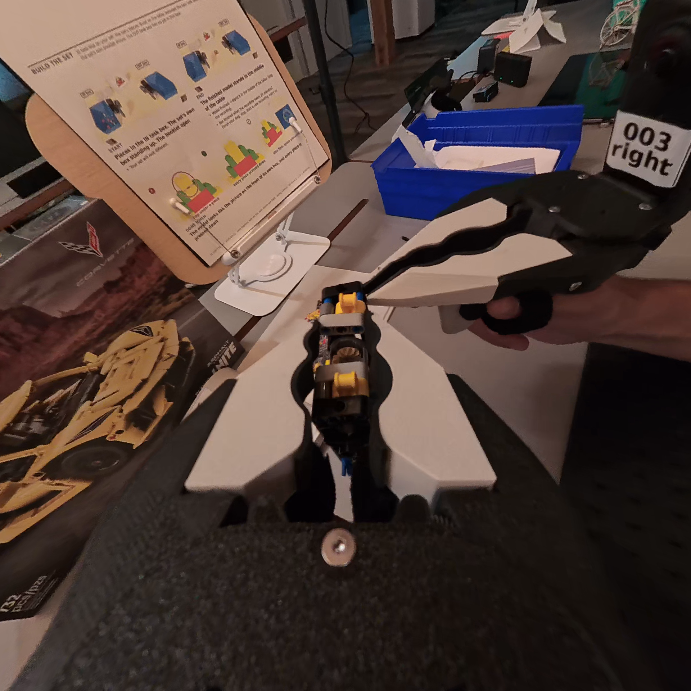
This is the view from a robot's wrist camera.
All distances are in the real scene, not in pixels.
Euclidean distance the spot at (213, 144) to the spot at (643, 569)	24.2 inches
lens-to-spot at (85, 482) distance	13.0 inches
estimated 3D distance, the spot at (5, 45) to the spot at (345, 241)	17.8 inches
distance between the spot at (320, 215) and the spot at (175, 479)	27.0 inches
